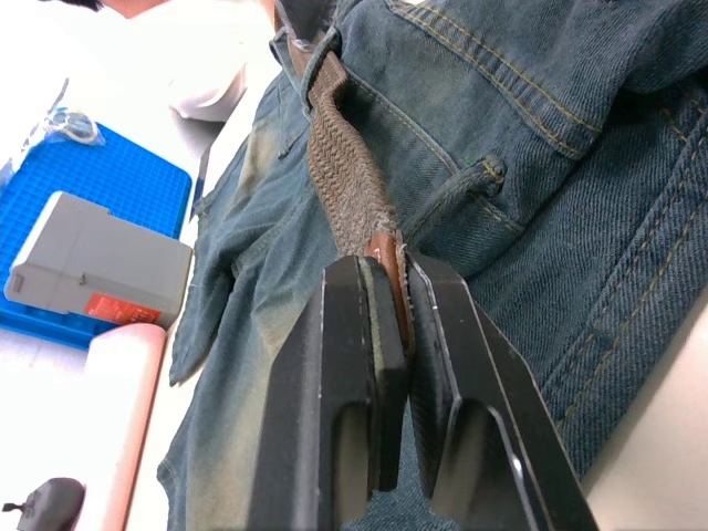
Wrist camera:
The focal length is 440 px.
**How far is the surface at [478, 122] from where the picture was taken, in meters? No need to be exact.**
It's about 0.17m away.

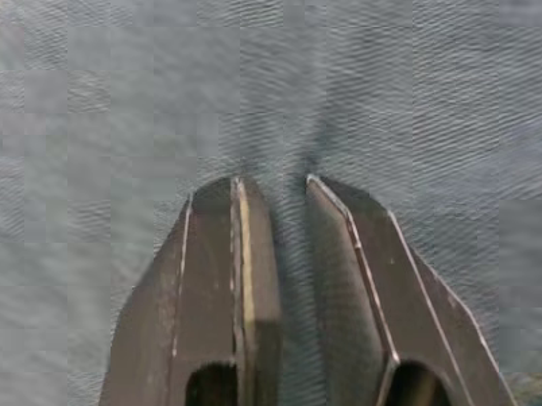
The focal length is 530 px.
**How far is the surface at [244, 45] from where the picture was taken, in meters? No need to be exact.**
It's about 0.10m away.

